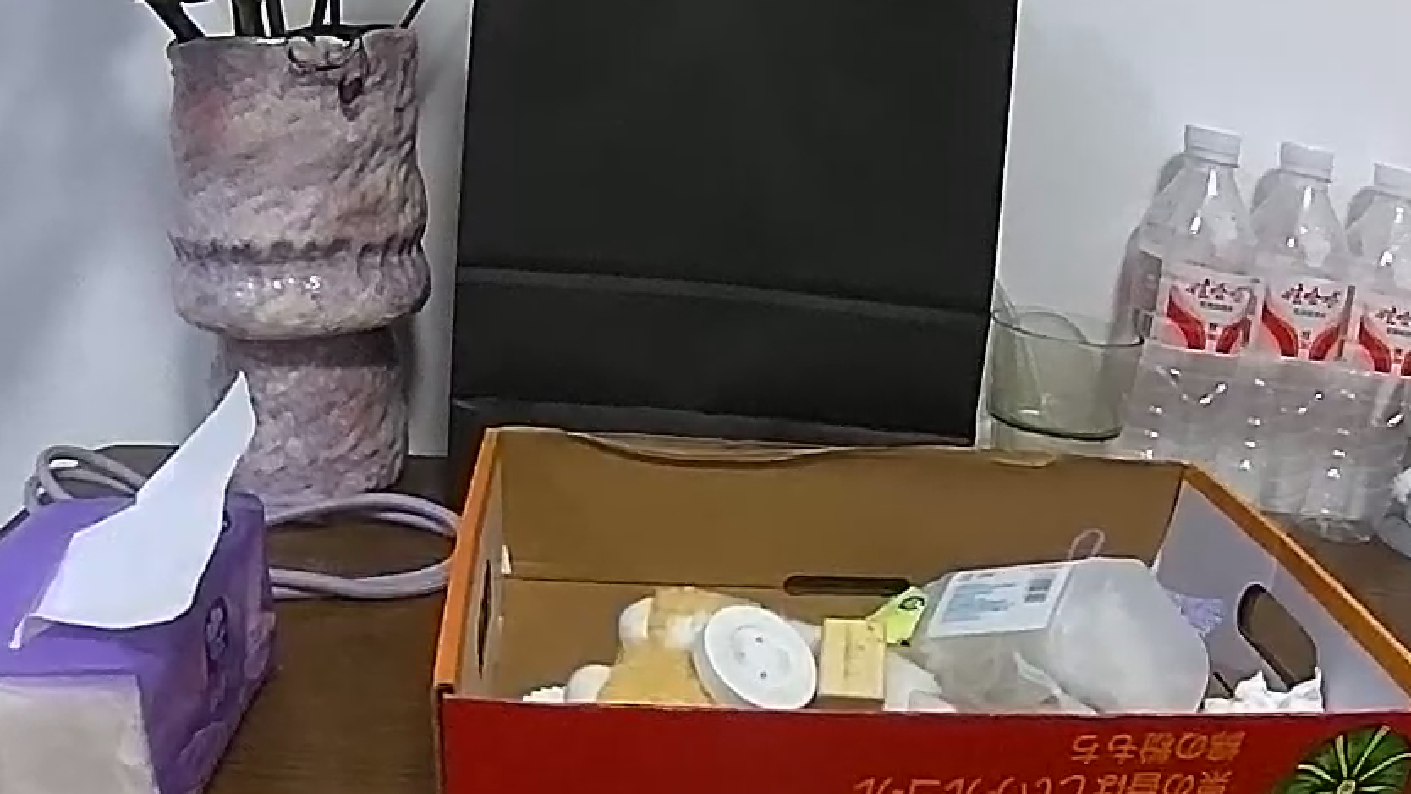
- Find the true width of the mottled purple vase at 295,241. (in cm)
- About 12.8 centimetres.
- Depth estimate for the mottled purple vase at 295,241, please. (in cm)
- About 58.0 centimetres.
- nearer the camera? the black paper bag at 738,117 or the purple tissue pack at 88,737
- The purple tissue pack.
